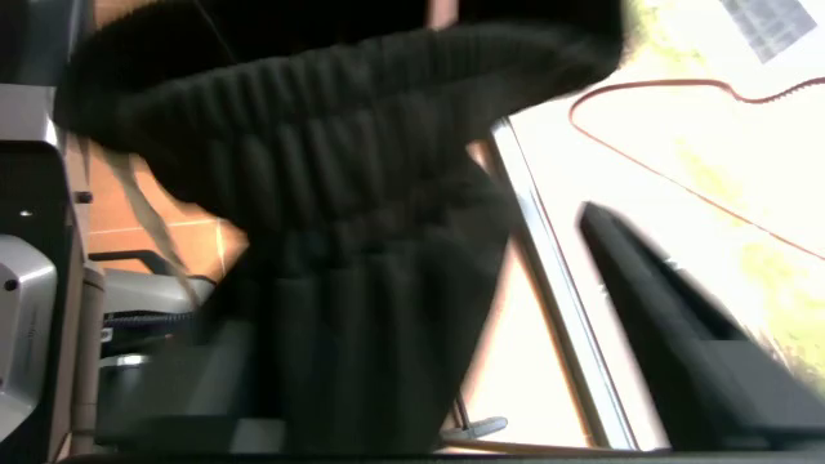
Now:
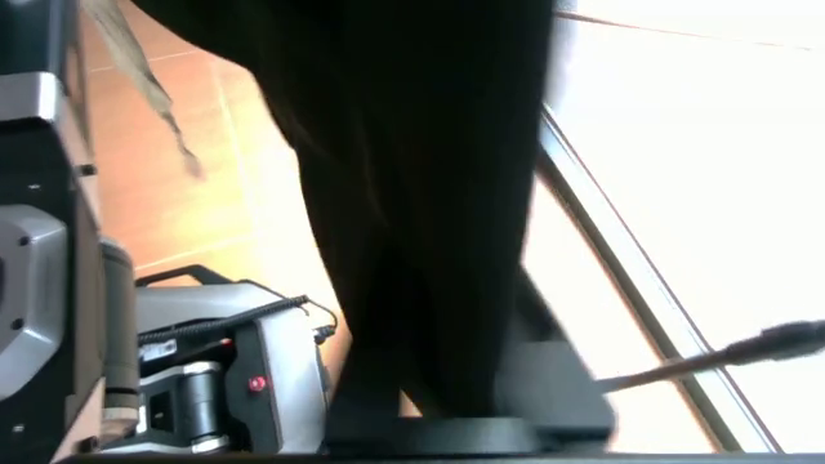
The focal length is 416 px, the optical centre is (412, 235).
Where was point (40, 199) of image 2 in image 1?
[31, 231]
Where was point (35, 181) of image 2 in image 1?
[29, 208]
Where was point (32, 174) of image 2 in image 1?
[29, 202]
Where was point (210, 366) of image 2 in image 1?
[142, 360]
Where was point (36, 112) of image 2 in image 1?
[43, 138]
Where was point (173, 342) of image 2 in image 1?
[109, 330]
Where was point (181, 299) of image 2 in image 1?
[129, 287]
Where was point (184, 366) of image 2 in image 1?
[118, 358]
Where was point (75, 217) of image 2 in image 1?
[68, 257]
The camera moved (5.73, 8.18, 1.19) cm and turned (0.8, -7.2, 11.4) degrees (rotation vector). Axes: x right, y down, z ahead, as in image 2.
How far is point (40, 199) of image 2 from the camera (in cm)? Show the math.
Match in image 1: (31, 231)
Lens distortion: too large to triangulate
Depth ≈ 31.8 cm
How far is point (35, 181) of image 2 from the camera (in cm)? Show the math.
Match in image 1: (29, 208)
Lens distortion: too large to triangulate
Depth ≈ 32.3 cm
